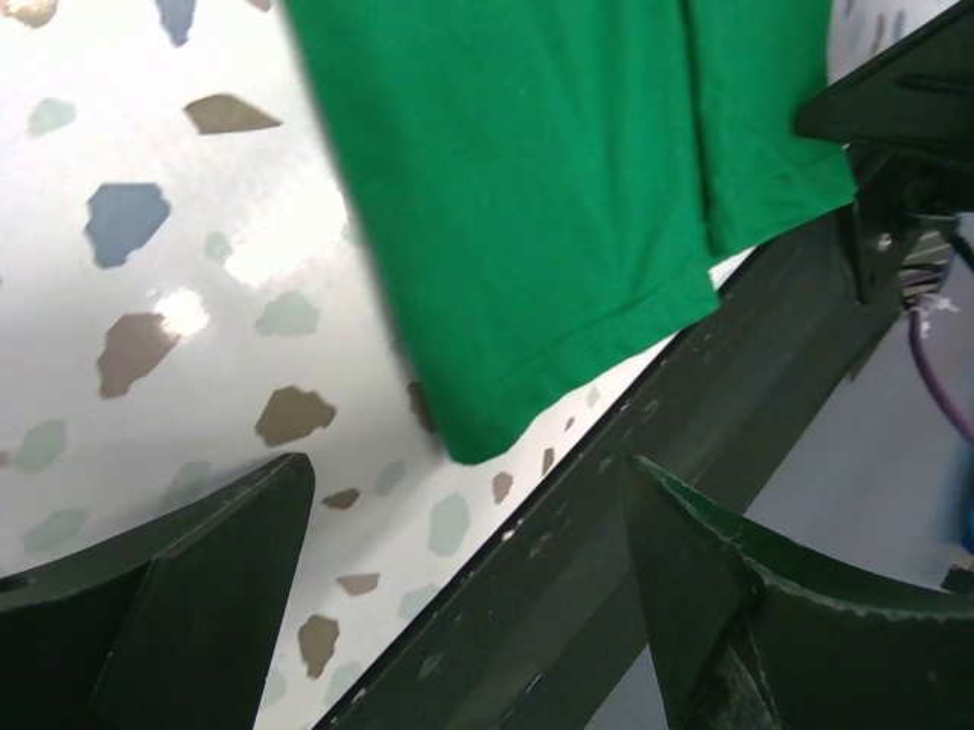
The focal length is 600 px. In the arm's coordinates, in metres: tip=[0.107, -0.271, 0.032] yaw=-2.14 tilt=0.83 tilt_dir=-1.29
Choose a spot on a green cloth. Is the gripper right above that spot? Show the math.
Green cloth: at (525, 143)
Spot straight below the gripper: (409, 434)
Offset right in the image ≈ 0.036 m
Offset up in the image ≈ 0.080 m
Image right, in the arm's axes = (cos(yaw), sin(yaw)) = (cos(-2.14), sin(-2.14)) = (-0.539, -0.842)
Image up, in the arm's axes = (-sin(yaw), cos(yaw)) = (0.842, -0.539)
Move = offset right × image right + offset up × image up = 0.036 × (-0.539, -0.842) + 0.080 × (0.842, -0.539) = (0.048, -0.073) m
Target = tip + move = (0.107, -0.271) + (0.048, -0.073) = (0.155, -0.344) m
Distance to move = √(0.048² + (-0.073)²) = 0.087 m
Lined up (within 0.02 m)? 0.087 ≥ 0.02, so no
